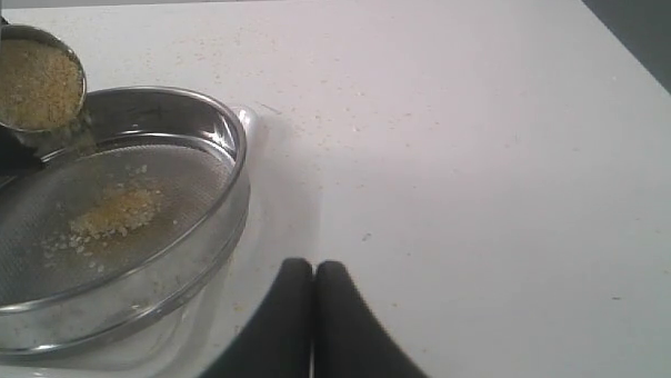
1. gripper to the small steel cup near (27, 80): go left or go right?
left
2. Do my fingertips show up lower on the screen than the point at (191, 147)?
yes
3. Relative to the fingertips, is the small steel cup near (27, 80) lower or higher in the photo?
higher
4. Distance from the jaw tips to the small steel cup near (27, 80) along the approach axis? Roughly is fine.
20 centimetres
